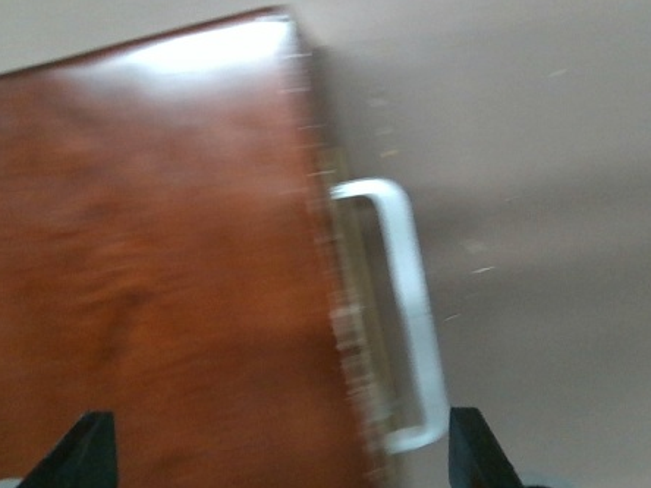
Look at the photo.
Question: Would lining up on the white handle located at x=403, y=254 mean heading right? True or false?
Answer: True

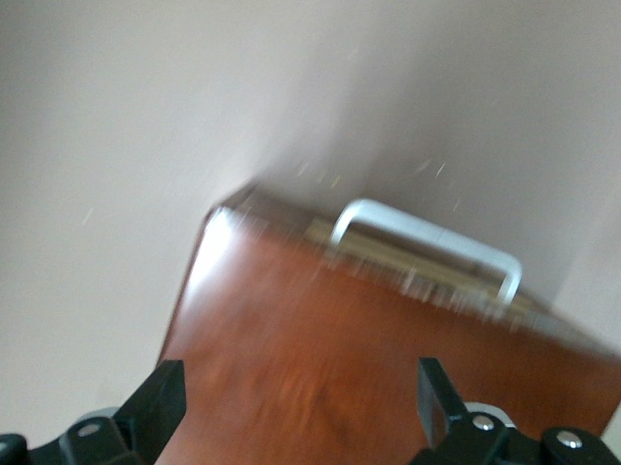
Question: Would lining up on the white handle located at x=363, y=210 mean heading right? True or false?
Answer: True

